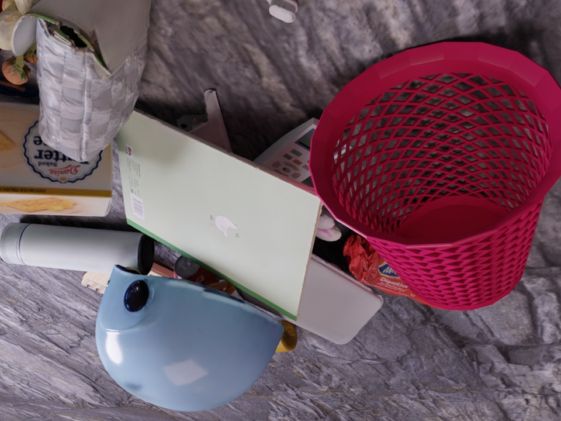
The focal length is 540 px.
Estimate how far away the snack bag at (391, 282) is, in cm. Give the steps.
Edges: (353, 233), (435, 308)
Physical size ≈ 13.8 cm
Apparent size = √((435 - 353)² + (308 - 233)²) = 111 px
Distance from the camera = focal length × physical size / apparent size = 540 × 13.8 / 111 = 67.1 cm
